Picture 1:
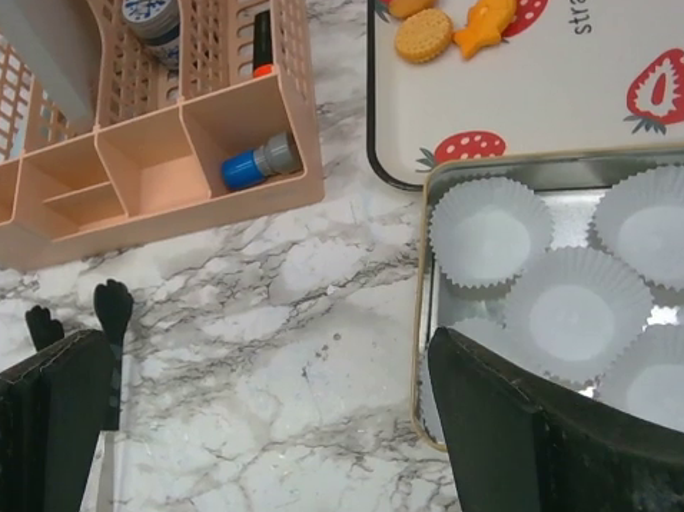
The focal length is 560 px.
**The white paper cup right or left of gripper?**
right

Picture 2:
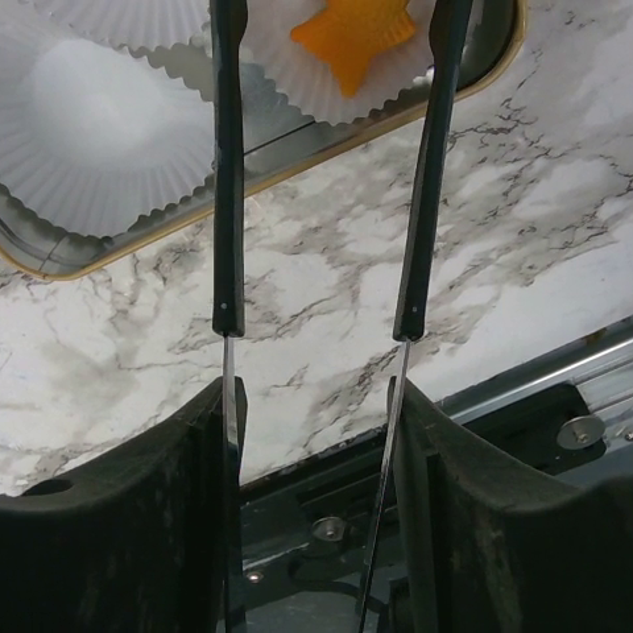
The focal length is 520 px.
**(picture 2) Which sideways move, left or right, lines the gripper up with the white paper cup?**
left

